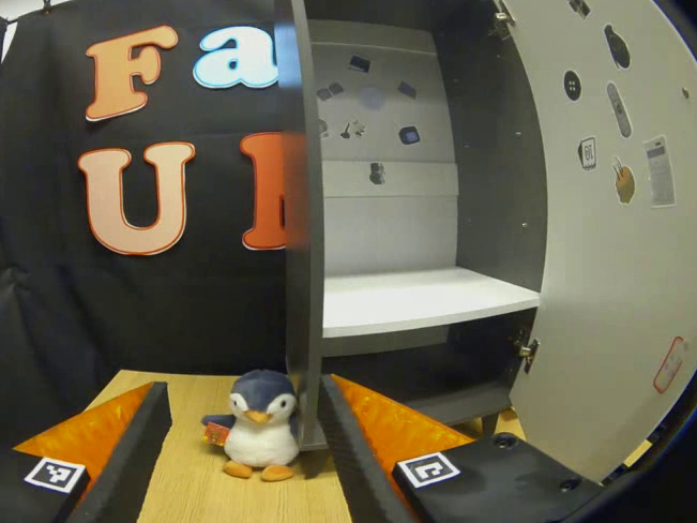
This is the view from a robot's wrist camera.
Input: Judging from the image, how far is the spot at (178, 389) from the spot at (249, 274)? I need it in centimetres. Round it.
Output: Roughly 37 centimetres in a straight line.
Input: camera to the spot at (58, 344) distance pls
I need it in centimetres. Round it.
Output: 68 centimetres from the camera.
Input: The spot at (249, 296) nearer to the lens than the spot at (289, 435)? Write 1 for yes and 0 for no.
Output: 0
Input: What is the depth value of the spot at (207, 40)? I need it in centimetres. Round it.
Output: Roughly 68 centimetres.
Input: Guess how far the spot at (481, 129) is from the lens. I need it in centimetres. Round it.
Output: Estimated at 58 centimetres.
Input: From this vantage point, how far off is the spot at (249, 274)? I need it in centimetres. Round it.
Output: Somewhere near 79 centimetres.
